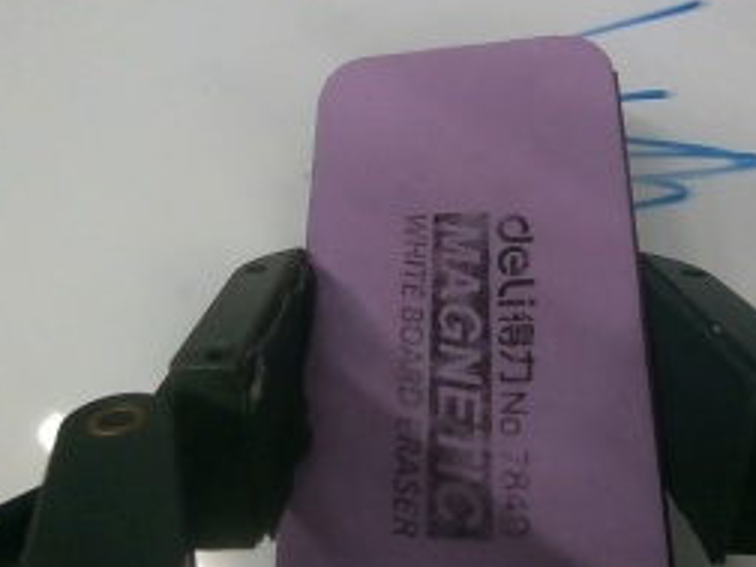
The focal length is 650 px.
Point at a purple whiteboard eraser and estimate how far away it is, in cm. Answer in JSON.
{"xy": [475, 517], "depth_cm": 7.6}
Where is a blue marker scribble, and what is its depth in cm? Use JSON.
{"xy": [709, 160], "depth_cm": 12.8}
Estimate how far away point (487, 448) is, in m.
0.078
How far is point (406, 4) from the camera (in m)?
0.156
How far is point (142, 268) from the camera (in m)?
0.142
